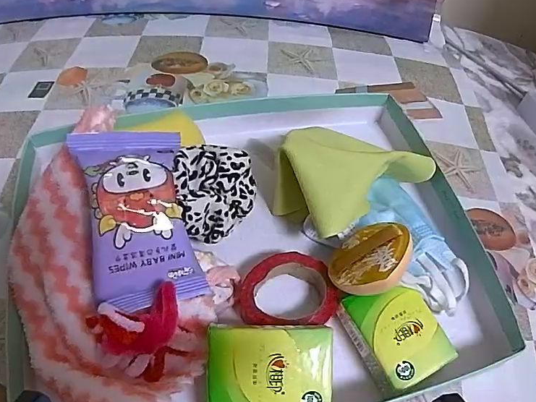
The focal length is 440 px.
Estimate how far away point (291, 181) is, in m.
0.28
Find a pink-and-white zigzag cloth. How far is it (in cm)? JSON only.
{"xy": [56, 305], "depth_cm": 21.8}
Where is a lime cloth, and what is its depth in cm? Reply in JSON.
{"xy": [338, 175], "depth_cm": 25.5}
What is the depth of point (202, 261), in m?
0.25
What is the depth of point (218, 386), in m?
0.21
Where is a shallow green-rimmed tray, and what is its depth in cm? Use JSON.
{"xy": [448, 202], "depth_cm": 28.6}
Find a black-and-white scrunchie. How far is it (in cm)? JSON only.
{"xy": [218, 189], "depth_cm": 25.6}
